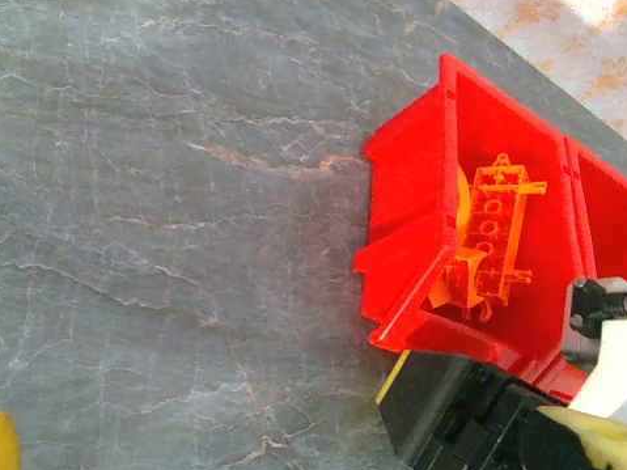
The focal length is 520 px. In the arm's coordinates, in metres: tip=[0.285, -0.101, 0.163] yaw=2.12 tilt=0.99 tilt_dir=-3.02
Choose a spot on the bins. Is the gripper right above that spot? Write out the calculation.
Bins: at (411, 219)
Going straight down, the gripper lands at: (75, 456)
Error right in the image ≈ 0.159 m
Error up in the image ≈ 0.128 m
Image right, in the arm's axes = (cos(yaw), sin(yaw)) = (cos(2.12), sin(2.12)) = (-0.522, 0.853)
Image up, in the arm's axes = (-sin(yaw), cos(yaw)) = (-0.853, -0.522)
Move = error right × image right + error up × image up = 0.159 × (-0.522, 0.853) + 0.128 × (-0.853, -0.522) = (-0.192, 0.069) m
New position = tip + move = (0.285, -0.101) + (-0.192, 0.069) = (0.093, -0.032) m
Length of the move = √((-0.192)² + 0.069²) = 0.204 m
Lined up (within 0.02 m)? 0.204 ≥ 0.02, so no
